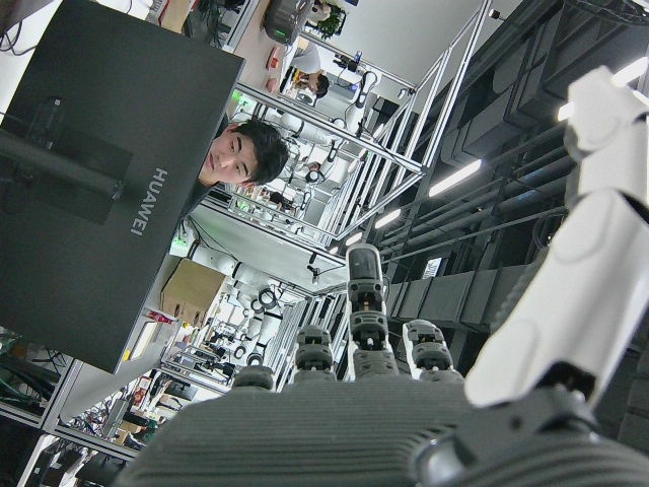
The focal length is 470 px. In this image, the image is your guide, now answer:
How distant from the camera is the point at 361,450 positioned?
100mm

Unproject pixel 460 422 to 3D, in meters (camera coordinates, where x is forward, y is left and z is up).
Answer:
(0.098, -0.028, -0.037)

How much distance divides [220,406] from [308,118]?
2357 mm

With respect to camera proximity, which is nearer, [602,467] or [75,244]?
[602,467]

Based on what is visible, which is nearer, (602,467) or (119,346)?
(602,467)

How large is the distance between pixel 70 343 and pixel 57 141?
12.27 inches

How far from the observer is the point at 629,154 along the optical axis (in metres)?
0.109

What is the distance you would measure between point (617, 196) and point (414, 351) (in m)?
0.131

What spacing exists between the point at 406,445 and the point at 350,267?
0.166 metres

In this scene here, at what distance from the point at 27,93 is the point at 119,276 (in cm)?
32.6

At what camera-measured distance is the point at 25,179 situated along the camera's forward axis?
0.724 metres

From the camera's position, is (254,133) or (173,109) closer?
(173,109)

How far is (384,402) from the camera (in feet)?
0.370

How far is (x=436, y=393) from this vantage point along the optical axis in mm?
114

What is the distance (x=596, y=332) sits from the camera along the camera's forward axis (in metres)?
0.094

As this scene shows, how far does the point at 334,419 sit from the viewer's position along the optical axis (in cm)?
10.8

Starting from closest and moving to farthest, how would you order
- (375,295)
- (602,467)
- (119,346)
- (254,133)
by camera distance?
(602,467)
(375,295)
(119,346)
(254,133)

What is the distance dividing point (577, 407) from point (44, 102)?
0.847 meters

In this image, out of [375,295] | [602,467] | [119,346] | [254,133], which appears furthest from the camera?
[254,133]

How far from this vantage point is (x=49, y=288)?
0.712 meters

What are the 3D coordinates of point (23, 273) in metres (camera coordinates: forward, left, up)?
(0.715, 0.461, -0.041)

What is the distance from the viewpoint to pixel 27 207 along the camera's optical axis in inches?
28.37

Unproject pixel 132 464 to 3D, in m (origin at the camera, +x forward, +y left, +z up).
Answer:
(0.102, 0.042, -0.047)
